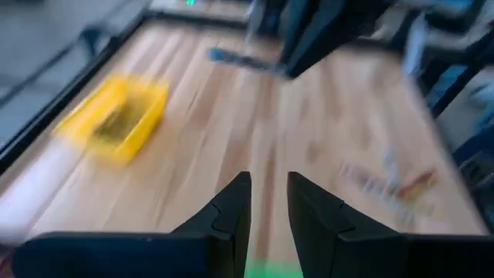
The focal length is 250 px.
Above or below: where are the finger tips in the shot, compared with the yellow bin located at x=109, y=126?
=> Below
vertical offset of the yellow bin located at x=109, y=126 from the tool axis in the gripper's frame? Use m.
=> Down by 0.067m
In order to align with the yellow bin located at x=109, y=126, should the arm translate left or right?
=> Left
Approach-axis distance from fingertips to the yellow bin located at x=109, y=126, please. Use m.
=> About 0.315m
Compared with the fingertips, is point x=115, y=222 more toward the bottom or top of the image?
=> Bottom
